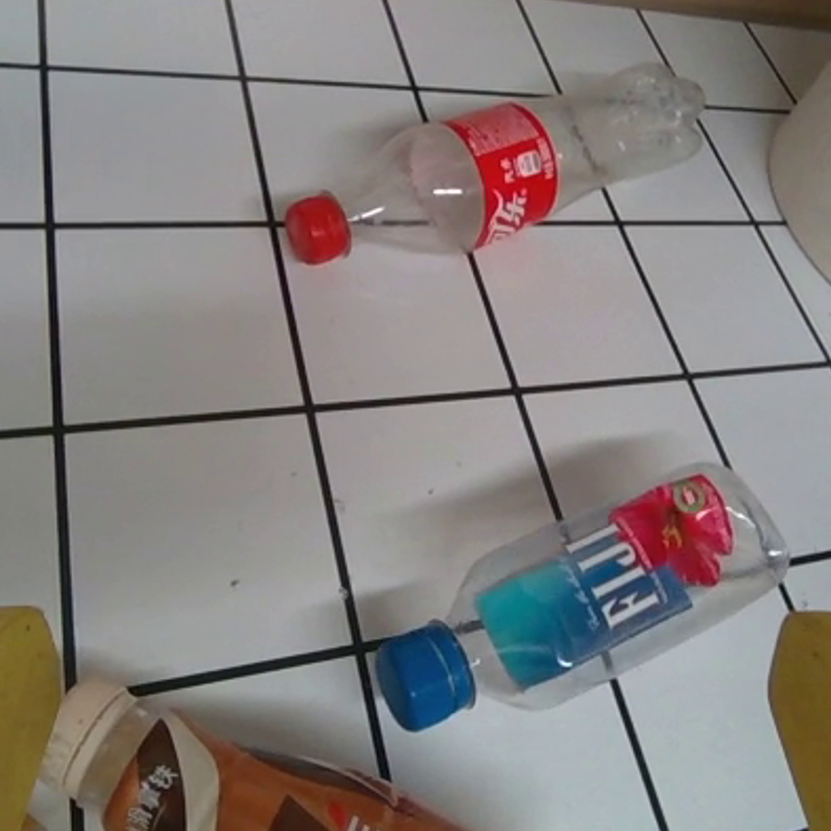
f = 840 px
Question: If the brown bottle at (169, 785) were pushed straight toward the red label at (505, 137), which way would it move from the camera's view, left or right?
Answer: Right.

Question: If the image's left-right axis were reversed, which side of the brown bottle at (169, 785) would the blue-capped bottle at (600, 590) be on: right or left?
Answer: Left.

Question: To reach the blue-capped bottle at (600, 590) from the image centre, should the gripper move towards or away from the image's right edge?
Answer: Towards.

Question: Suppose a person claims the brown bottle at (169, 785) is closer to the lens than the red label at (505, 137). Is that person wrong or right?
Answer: Right.

